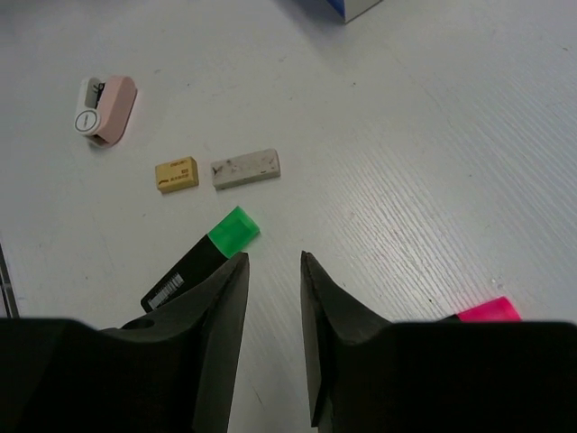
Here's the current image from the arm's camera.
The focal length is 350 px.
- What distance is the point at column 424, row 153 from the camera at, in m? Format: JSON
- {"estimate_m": 0.263}
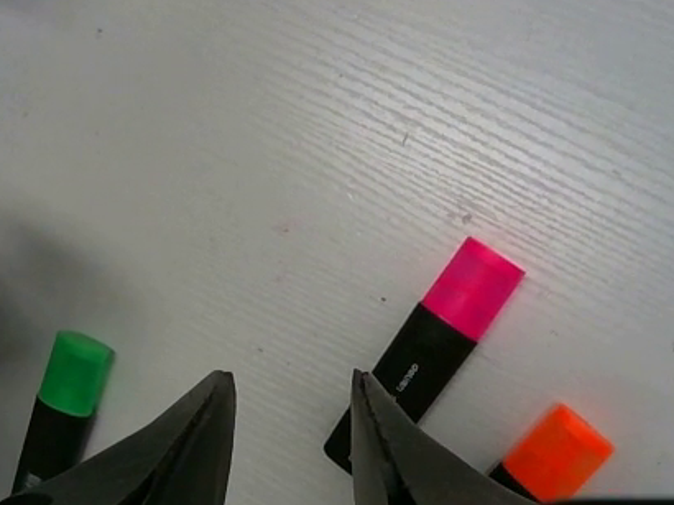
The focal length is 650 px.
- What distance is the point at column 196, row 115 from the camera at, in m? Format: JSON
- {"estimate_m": 0.289}
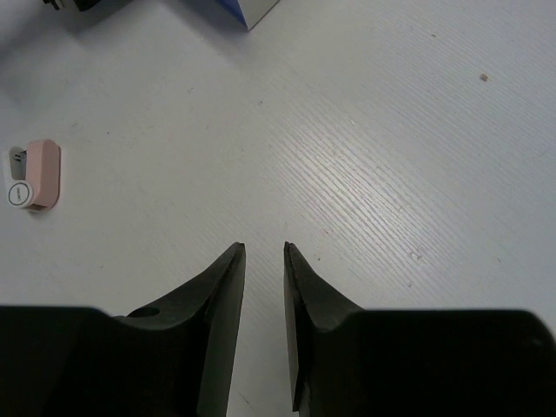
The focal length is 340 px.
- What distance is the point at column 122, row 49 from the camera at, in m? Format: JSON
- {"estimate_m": 0.338}
